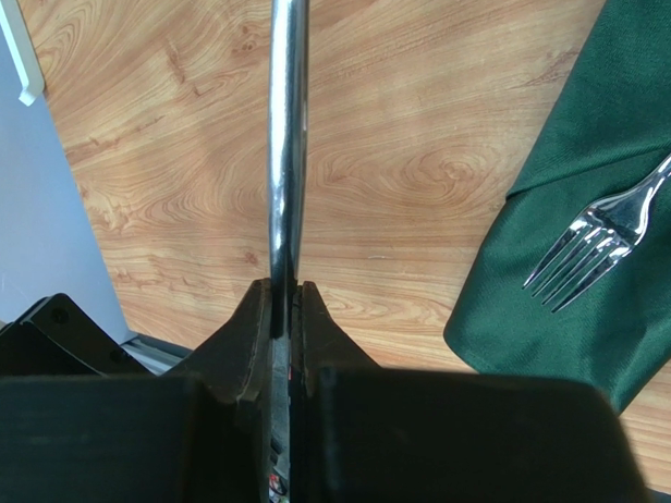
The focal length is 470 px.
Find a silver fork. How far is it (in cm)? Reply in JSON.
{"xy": [607, 230], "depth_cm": 18.9}
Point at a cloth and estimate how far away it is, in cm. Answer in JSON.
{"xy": [655, 94], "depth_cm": 15.6}
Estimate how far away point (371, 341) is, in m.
0.33
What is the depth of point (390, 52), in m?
0.24
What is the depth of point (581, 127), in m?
0.18
